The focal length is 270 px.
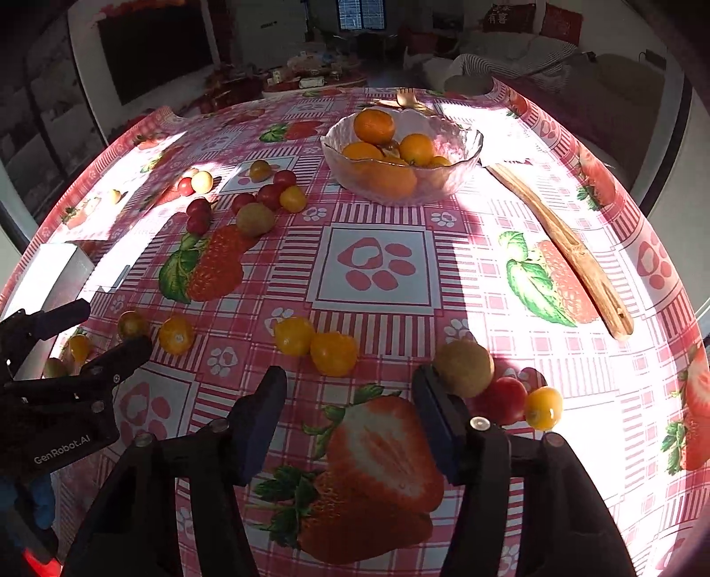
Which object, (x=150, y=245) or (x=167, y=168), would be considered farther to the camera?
(x=167, y=168)

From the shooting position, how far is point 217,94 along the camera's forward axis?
219.4 centimetres

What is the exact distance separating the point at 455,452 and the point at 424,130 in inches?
10.06

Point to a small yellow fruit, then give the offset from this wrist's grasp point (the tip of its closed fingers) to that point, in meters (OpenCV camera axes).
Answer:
(544, 407), offset (0.087, 0.011, -0.036)

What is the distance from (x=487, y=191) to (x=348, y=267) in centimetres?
15.2

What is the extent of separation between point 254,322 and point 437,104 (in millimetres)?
466

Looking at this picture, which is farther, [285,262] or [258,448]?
[285,262]

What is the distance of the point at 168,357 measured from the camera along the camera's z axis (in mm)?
138

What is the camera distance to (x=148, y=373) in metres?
0.132

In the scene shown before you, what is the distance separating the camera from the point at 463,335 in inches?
5.25

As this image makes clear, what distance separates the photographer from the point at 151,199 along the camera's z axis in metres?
0.255

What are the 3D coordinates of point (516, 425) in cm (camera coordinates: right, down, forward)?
(8.2, 6.0, 10.5)

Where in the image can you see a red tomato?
(502, 400)

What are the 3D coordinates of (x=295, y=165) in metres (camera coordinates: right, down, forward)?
(-0.053, -0.138, 0.247)

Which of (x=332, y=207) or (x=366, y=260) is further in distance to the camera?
(x=332, y=207)

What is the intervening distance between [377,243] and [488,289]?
7.6 centimetres

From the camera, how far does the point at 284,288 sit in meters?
0.159

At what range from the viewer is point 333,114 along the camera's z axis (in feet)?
1.124

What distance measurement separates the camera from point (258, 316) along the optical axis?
14.9 centimetres
